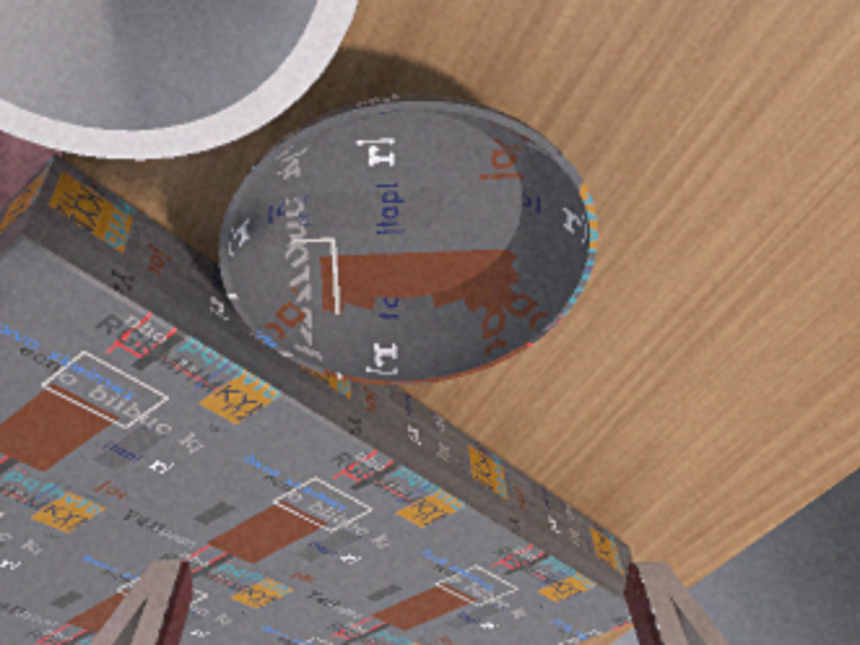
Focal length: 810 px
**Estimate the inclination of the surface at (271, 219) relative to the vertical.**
about 42°

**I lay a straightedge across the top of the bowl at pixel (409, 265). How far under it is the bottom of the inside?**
about 2 cm

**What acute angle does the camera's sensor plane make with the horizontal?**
about 47°

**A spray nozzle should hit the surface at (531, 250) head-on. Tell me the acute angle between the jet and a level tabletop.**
about 40°

